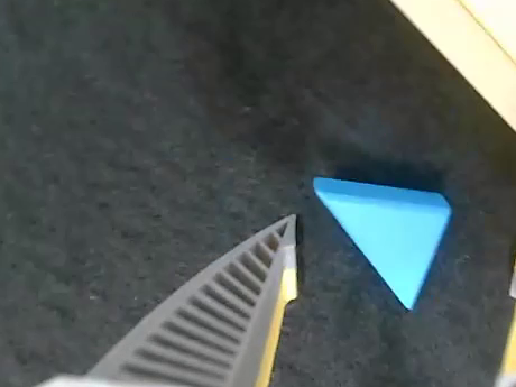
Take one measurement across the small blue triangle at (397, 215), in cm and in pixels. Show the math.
Real size: about 2.3 cm
Opposite edges: (358, 247), (428, 191)
Size in the image = sqrt((428 - 358)^2 + (247 - 191)^2) = 90 px
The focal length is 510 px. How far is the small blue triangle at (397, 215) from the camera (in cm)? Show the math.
Distance from the camera = focal length * real size / size in the image = 510 * 2.3 / 90 = 13.0 cm
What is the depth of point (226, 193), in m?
0.13
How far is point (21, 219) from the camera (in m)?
0.14
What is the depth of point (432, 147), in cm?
12.5
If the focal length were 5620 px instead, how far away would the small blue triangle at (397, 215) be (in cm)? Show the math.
Distance from the camera = focal length * real size / size in the image = 5620 * 2.3 / 90 = 143.6 cm
